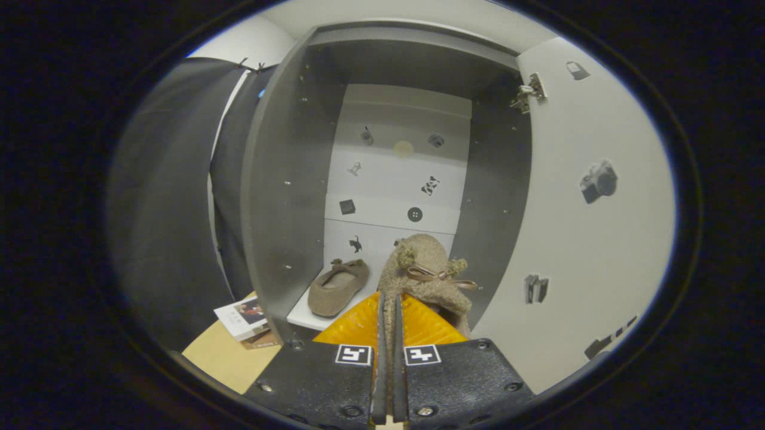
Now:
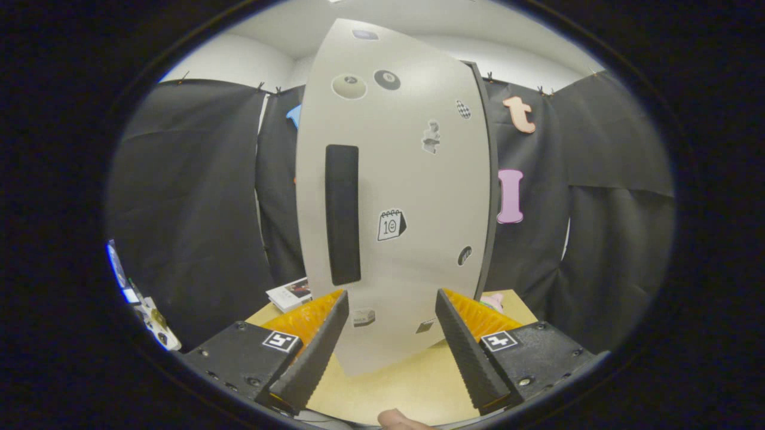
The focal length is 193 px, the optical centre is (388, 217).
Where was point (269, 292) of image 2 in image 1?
[217, 312]
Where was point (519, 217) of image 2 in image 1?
hidden
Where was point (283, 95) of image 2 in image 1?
[264, 71]
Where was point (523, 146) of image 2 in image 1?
hidden
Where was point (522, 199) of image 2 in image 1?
hidden
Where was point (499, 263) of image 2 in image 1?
hidden
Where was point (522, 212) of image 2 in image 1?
hidden
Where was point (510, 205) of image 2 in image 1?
hidden
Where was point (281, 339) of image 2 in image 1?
on the gripper
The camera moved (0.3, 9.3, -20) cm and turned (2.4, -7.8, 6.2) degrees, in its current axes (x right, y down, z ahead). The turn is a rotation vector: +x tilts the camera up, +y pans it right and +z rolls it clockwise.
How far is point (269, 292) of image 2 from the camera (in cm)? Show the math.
Match in image 1: (217, 312)
Lens distortion: too large to triangulate
Estimated depth ≈ 59.6 cm
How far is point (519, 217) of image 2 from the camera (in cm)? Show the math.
Match in image 1: hidden, so can't triangulate
Estimated depth ≈ 80.8 cm
